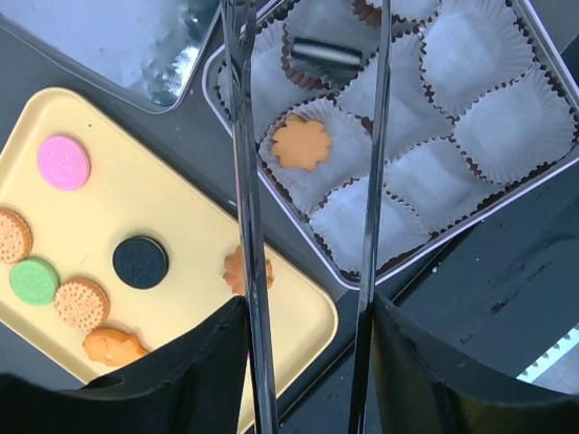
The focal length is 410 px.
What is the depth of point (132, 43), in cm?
30.7
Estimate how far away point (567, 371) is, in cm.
33.4
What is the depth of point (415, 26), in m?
0.253
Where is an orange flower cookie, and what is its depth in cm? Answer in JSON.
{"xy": [302, 146], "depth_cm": 29.0}
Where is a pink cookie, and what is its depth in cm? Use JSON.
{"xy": [63, 160], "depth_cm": 33.3}
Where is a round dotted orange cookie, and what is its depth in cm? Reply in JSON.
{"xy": [2, 231], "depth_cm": 35.2}
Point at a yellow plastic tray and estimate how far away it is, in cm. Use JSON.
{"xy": [133, 194], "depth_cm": 33.8}
